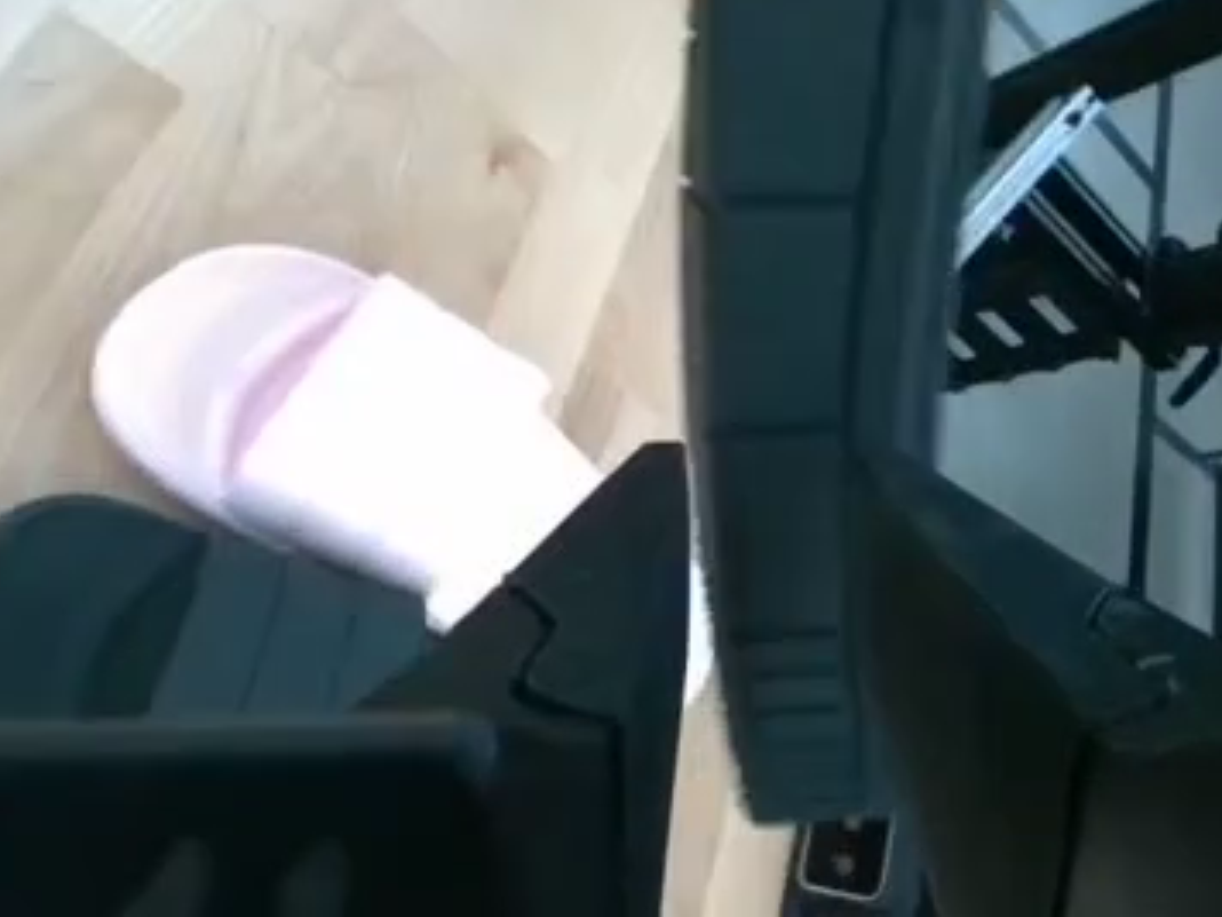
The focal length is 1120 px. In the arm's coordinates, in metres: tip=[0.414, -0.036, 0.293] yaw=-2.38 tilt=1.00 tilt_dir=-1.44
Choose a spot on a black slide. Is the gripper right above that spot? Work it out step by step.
Black slide: pixel (118, 613)
Spot straight below the gripper: (776, 505)
Offset right in the picture ≈ 0.018 m, ignoring height (the point only appears left of the landing spot because of the viewpoint)
Offset up in the picture ≈ 0.017 m, ignoring height (the point only appears below the landing spot because of the viewpoint)
Picture right, in the arm's axes = (cos(yaw), sin(yaw)) = (cos(-2.38), sin(-2.38)) = (-0.724, -0.690)
Picture up, in the arm's axes = (-sin(yaw), cos(yaw)) = (0.690, -0.724)
Move = offset right * picture right + offset up * picture up = 0.018 * (-0.724, -0.690) + 0.017 * (0.690, -0.724) = (-0.001, -0.025) m
Goal = tip + move = (0.414, -0.036) + (-0.001, -0.025) = (0.413, -0.061) m
Distance to move = sqrt((-0.001)^2 + (-0.025)^2) = 0.025 m
Lined up (within 0.02 m)? 0.025 >= 0.02, so no
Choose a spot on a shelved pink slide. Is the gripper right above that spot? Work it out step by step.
Shelved pink slide: pixel (334, 417)
Spot straight below the gripper: (776, 505)
Offset right in the picture ≈ 0.062 m, ignoring height (the point only appears left of the landing spot because of the viewpoint)
Offset up in the picture ≈ 0.079 m
Picture right, in the arm's axes = (cos(yaw), sin(yaw)) = (cos(-2.38), sin(-2.38)) = (-0.724, -0.690)
Picture up, in the arm's axes = (-sin(yaw), cos(yaw)) = (0.690, -0.724)
Move = offset right * picture right + offset up * picture up = 0.062 * (-0.724, -0.690) + 0.079 * (0.690, -0.724) = (0.010, -0.100) m
Goal = tip + move = (0.414, -0.036) + (0.010, -0.100) = (0.424, -0.136) m
Distance to move = sqrt(0.010^2 + (-0.100)^2) = 0.100 m
Lined up (within 0.02 m)? 0.100 >= 0.02, so no
